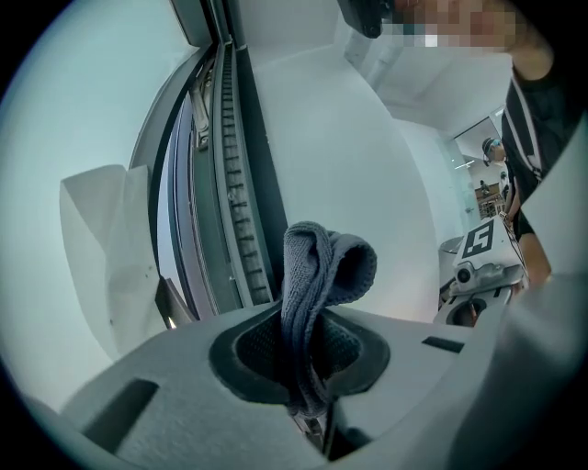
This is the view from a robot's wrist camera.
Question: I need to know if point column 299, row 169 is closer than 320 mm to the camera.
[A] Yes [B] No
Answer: [A]

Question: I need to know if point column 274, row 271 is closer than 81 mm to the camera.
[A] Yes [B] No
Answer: [B]

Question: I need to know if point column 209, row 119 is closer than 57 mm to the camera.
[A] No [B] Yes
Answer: [A]

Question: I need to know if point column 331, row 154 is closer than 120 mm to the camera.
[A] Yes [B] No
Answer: [B]

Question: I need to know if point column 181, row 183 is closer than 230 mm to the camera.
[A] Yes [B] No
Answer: [A]

